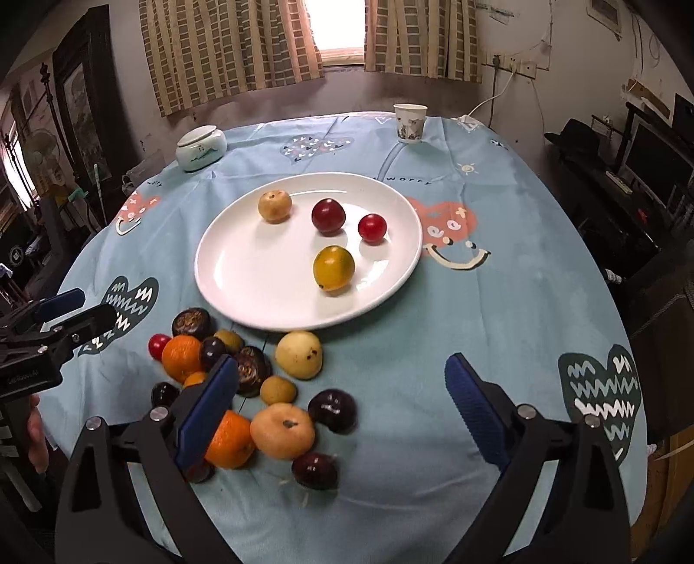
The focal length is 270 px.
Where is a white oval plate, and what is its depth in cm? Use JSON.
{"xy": [254, 267], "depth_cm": 29.1}
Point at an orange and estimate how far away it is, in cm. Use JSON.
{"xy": [232, 445], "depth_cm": 14.4}
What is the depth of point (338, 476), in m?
0.156
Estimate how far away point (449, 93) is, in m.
0.880
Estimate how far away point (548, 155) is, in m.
0.932
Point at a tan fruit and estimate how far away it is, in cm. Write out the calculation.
Pixel: (299, 351)
Opposite edges: (274, 355), (322, 355)
Size in pixels = 322 - 274 = 48 px
Real size ≈ 3.7 cm
Distance from the camera = focal length × real size / size in pixels = 270 × 3.7 / 48 = 20.8 cm
